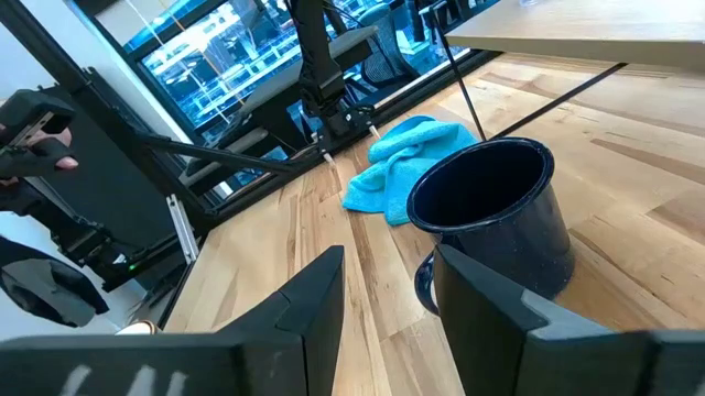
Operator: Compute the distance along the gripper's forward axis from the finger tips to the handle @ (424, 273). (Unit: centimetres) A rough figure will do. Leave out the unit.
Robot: 11
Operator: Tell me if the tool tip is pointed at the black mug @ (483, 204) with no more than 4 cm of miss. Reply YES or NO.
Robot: NO
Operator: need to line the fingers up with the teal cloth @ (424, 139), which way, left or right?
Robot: right
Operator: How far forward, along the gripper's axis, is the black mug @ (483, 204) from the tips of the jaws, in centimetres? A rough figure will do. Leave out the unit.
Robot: 19
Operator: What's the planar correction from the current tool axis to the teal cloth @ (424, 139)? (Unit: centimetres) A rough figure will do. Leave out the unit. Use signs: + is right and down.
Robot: [8, 4]
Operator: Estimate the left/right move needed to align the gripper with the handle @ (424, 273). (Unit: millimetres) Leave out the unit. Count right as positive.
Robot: 33
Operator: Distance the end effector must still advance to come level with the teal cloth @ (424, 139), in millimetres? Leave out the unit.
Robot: 404
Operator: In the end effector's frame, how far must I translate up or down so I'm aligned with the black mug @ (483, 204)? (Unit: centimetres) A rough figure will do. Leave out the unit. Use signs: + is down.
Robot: 5
